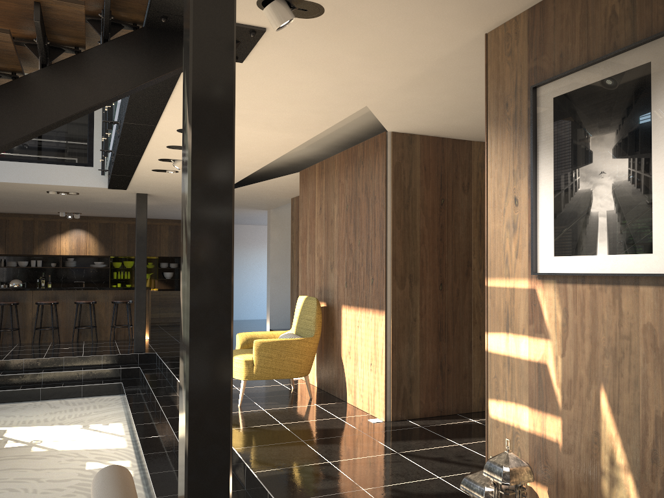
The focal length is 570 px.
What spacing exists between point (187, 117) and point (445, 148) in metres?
3.81

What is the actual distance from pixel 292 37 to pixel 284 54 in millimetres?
271

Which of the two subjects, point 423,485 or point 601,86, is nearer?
point 601,86

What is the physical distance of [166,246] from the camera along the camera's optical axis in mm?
14648

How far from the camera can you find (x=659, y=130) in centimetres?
216

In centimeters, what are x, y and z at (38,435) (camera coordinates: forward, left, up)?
(671, 342, -208)

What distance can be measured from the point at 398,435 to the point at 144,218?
6.56 m

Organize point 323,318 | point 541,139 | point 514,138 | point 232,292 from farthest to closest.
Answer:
point 323,318 > point 514,138 > point 541,139 > point 232,292

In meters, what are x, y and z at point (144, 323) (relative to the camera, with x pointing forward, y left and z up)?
(9.75, 3.17, -1.13)

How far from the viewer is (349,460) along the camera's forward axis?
13.8ft

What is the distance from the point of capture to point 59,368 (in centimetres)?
910

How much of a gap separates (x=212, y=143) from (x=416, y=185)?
137 inches

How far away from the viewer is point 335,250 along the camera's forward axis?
640cm

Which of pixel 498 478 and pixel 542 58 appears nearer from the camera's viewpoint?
pixel 498 478

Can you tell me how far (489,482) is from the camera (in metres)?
2.71

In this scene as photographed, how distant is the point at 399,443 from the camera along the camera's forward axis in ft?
15.2

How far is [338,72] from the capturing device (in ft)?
12.4

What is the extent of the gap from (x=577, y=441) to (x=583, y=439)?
4 cm

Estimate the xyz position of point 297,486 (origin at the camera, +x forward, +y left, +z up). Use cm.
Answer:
(371, 22, -148)

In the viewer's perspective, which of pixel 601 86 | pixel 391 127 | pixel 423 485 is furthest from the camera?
pixel 391 127

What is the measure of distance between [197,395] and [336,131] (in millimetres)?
4984

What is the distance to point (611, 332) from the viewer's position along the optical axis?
2.37 meters

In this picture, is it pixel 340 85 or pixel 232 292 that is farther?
pixel 340 85
